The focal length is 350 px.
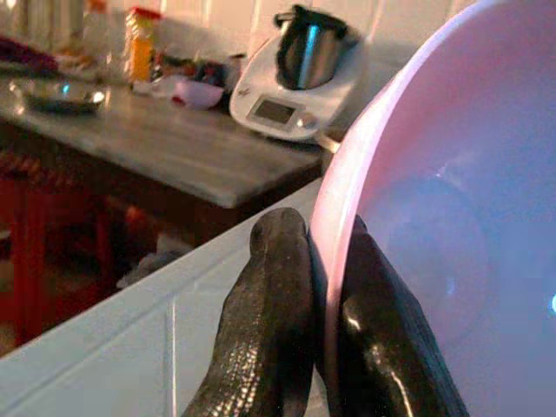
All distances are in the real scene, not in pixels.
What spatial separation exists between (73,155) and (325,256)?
2.013ft

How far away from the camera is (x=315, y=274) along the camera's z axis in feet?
0.236

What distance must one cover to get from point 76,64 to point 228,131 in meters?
0.672

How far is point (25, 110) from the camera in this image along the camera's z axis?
0.629 meters

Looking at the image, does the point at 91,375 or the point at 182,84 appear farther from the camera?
the point at 182,84

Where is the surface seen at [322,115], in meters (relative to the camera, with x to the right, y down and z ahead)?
(0.102, -0.200, 0.810)

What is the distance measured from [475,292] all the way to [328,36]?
0.811 metres

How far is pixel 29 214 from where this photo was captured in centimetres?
90.7

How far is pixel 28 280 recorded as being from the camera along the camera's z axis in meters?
0.948

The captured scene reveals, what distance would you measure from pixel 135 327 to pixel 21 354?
0.057 m

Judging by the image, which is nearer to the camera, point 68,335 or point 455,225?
point 455,225

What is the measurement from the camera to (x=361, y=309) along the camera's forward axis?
60 millimetres

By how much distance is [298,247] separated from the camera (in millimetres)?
72

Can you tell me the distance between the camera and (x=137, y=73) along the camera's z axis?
3.574ft

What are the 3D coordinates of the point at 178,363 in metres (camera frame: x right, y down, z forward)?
(-0.057, 0.091, 0.201)

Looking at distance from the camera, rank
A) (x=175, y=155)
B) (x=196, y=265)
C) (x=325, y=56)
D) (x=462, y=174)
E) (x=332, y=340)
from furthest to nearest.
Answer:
(x=325, y=56) > (x=175, y=155) > (x=196, y=265) > (x=462, y=174) > (x=332, y=340)

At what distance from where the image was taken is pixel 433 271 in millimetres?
137

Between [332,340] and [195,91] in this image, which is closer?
[332,340]

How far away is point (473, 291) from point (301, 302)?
0.112 meters

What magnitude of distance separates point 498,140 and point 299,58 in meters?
0.775

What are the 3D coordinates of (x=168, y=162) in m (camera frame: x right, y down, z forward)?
(-0.163, -0.061, 0.530)

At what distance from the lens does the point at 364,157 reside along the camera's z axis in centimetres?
6.6

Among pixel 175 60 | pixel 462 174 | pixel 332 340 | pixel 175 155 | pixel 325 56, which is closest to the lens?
pixel 332 340
